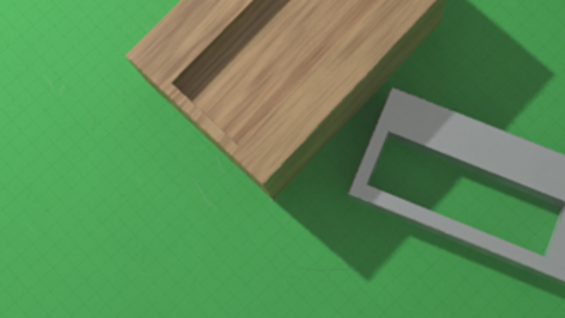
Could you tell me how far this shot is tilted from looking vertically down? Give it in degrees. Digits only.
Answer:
11
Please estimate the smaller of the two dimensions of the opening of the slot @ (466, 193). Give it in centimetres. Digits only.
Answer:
3.2
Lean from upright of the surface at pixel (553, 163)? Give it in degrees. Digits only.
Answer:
90
